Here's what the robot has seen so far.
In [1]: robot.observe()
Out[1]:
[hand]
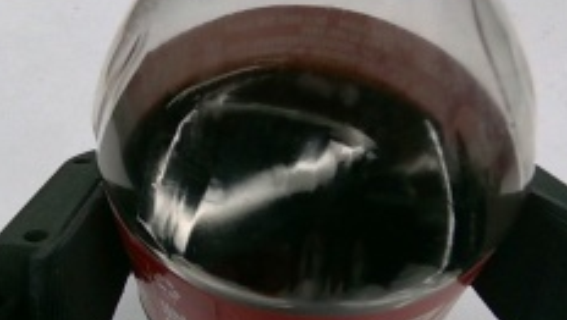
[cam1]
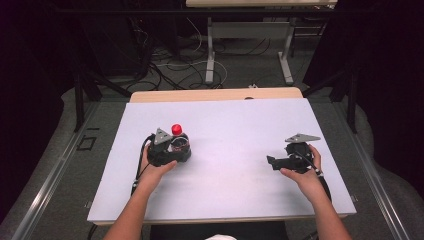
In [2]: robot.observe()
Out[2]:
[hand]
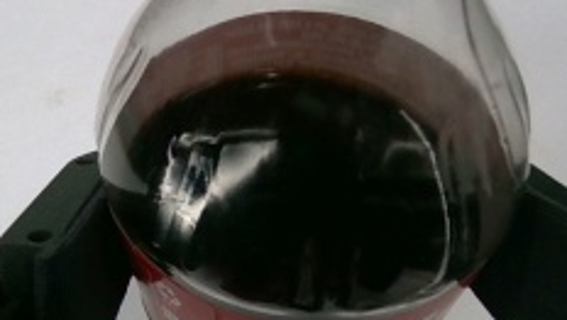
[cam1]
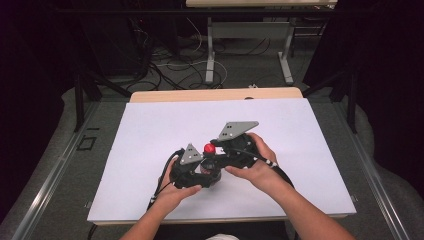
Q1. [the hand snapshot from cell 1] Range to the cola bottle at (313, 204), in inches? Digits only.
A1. 2.8

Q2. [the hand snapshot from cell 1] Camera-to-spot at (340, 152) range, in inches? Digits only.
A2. 2.8

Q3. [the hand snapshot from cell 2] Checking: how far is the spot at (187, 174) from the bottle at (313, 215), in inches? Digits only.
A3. 0.7

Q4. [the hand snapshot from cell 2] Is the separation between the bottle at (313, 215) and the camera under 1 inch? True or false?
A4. false

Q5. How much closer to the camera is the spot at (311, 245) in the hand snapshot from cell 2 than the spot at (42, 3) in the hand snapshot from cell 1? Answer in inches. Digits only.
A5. 7.4

